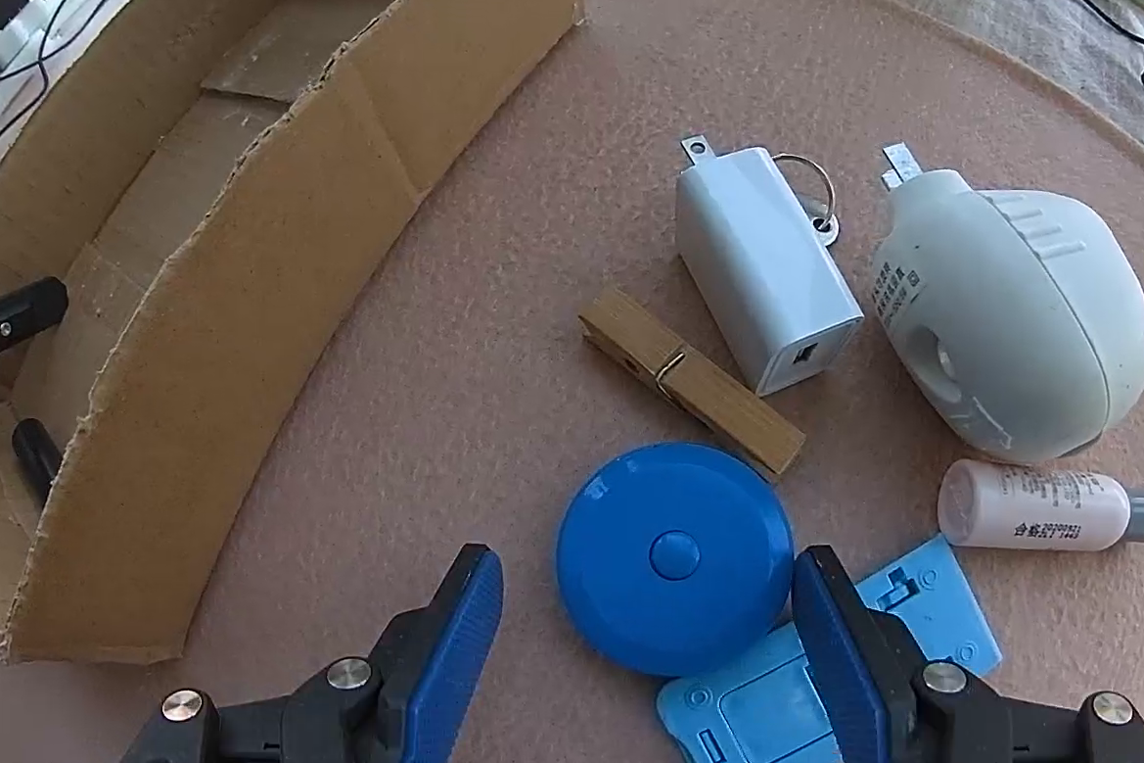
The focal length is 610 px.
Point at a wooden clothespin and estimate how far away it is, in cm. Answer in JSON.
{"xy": [690, 380], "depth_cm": 13.4}
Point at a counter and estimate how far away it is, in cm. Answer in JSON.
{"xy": [465, 229], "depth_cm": 16.0}
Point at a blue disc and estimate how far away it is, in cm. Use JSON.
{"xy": [673, 557], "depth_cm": 11.9}
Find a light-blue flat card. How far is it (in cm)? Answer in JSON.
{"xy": [763, 728], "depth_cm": 11.7}
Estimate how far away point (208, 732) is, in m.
0.057
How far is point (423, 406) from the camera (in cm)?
14.5
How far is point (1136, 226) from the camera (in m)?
0.162
